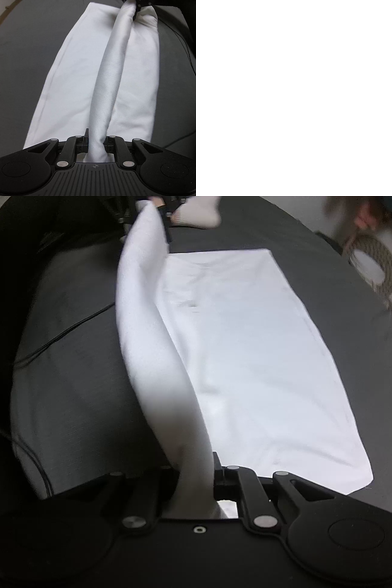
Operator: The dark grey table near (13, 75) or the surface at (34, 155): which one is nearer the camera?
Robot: the surface at (34, 155)
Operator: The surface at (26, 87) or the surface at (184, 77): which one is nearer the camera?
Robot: the surface at (26, 87)
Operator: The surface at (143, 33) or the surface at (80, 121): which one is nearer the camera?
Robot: the surface at (80, 121)
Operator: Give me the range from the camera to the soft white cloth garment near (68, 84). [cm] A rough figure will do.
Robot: 21 centimetres
